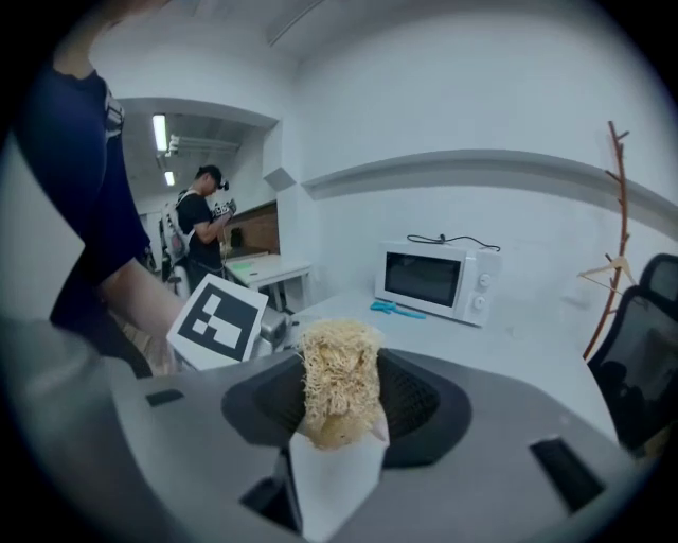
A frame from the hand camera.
What's the depth to the spot at pixel (374,210), in centimetres? Reply in plain English. -> Its depth is about 108.7 cm.
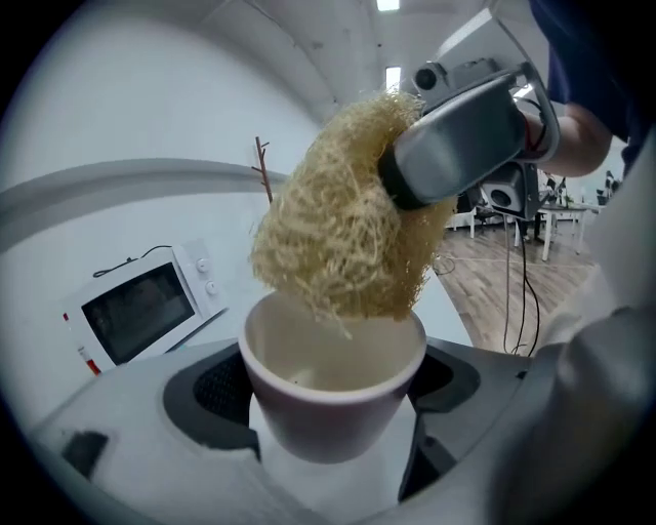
What's the depth to the spot at pixel (467,299), in centimetres? Reply in plain English. -> Its depth is about 119.1 cm.
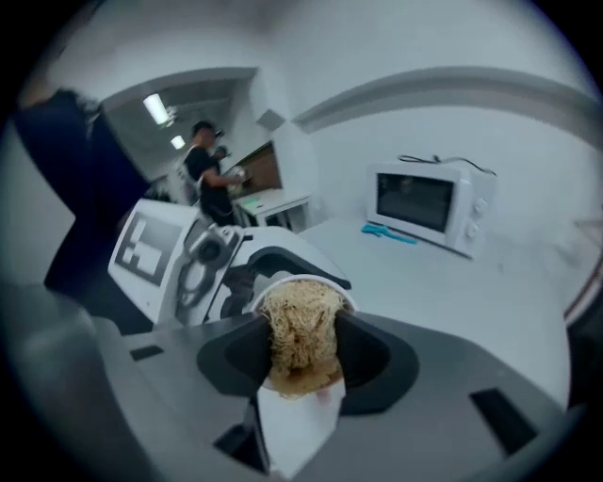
What's the depth to the instant noodles at (302,334), in centimetres? Reply in plain English. -> Its depth is about 8.3 cm.
